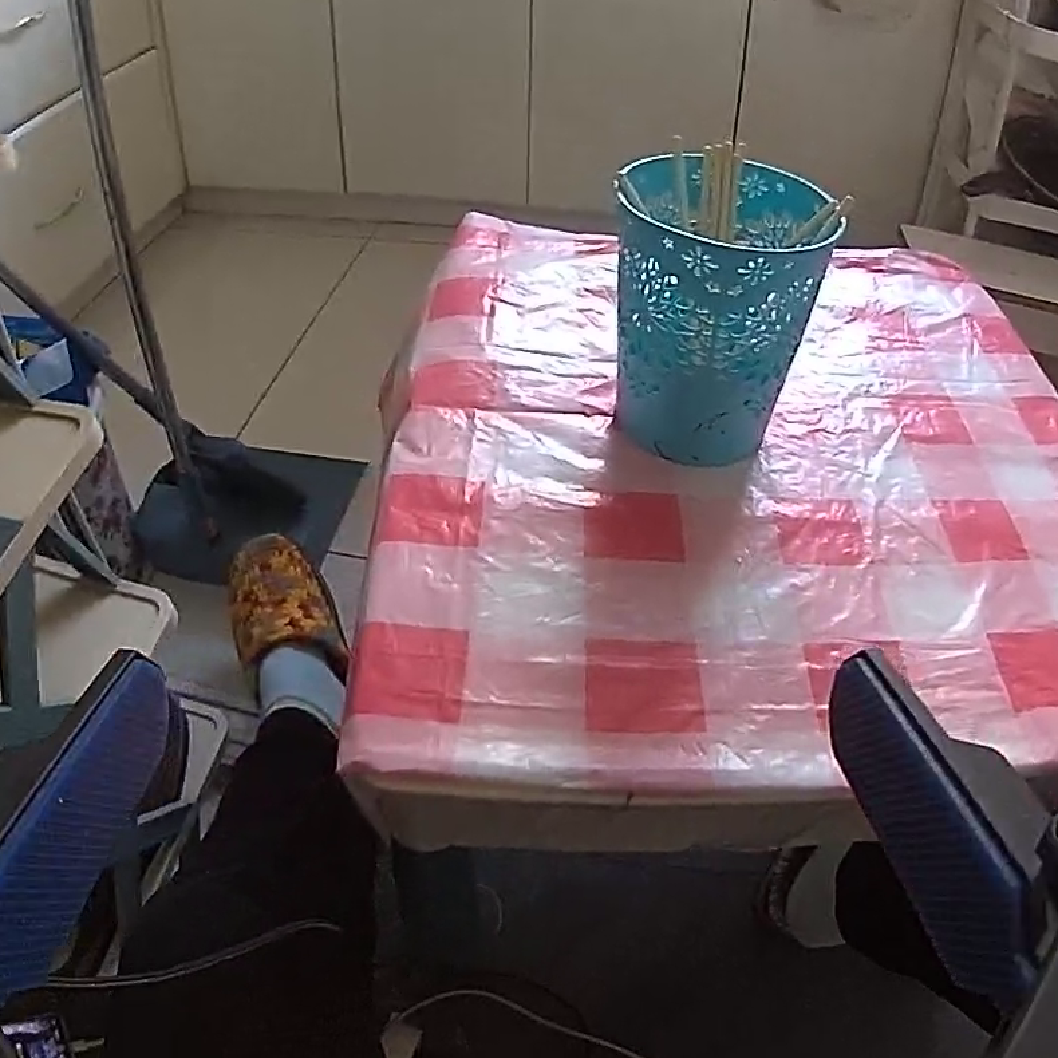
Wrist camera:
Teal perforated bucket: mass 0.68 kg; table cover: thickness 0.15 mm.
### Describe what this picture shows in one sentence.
Two blue gripper jaws reach toward a table with a red-and-white checked plastic cover, on which stands a teal perforated bucket holding several thin sticks, with a person's leg and patterned slipper beside the table.

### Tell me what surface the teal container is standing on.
It is standing on a table covered with a shiny red-and-white checked plastic cloth.

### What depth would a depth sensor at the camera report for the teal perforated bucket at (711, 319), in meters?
0.431

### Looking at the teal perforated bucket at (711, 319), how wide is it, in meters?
0.116

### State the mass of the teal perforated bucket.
The teal perforated bucket has a mass of 0.68 kg.

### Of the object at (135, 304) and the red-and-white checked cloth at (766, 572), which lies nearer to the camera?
red-and-white checked cloth

